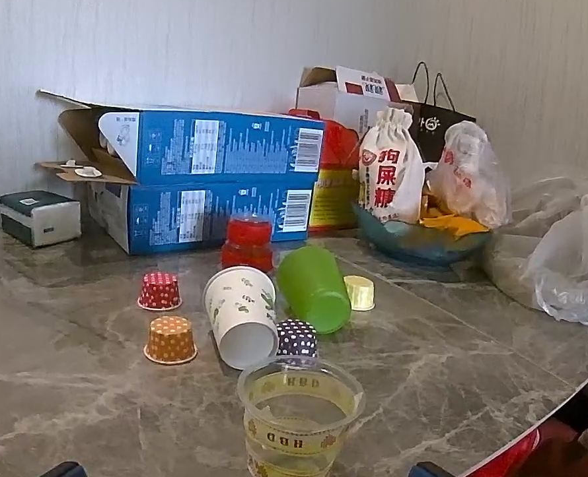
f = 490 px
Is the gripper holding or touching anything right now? No, the gripper does not appear to be holding anything.
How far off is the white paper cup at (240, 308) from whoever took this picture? 16.6 in.
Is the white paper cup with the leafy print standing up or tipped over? It is tipped over, with its open end facing the camera.
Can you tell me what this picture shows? A marble-patterned table holds an assortment of cups and small dotted baking cups, with blue boxes, a bowl of bags and other packaging behind them.
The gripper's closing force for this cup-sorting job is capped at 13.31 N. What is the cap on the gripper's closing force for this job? 13.31 N
